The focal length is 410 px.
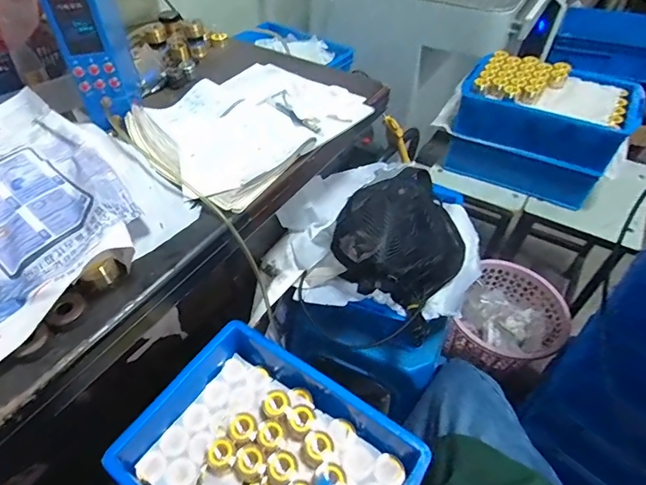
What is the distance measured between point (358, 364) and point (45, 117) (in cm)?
67.4

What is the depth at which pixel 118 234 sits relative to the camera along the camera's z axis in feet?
1.390

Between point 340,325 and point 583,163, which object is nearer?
point 340,325

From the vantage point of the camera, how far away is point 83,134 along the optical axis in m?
0.562

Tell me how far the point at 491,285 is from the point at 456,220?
1.511ft

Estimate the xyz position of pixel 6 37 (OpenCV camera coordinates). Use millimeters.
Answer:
(-517, -335, 641)

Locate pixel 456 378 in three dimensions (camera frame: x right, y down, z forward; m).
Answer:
(0.207, 0.212, 0.664)

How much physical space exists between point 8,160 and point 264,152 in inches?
13.55

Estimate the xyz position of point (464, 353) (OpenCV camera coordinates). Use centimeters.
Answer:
(36.4, 28.7, 110.1)

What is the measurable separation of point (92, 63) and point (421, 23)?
96.4cm

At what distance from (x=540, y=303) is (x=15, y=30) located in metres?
1.277

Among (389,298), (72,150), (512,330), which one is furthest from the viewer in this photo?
(512,330)

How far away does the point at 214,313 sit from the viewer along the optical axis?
0.866 meters

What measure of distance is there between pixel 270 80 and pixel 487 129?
573mm

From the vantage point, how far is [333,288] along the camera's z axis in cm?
70.6

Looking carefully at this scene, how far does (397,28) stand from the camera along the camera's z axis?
124.4 centimetres

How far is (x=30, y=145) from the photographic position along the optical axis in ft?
1.870

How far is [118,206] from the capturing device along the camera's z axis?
1.507 feet

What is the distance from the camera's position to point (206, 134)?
24.72 inches

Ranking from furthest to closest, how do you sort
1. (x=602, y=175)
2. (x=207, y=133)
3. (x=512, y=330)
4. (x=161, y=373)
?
1. (x=512, y=330)
2. (x=602, y=175)
3. (x=161, y=373)
4. (x=207, y=133)

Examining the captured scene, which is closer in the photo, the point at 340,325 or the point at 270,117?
the point at 270,117

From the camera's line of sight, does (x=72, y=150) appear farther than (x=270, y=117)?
No

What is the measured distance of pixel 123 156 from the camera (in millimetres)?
560
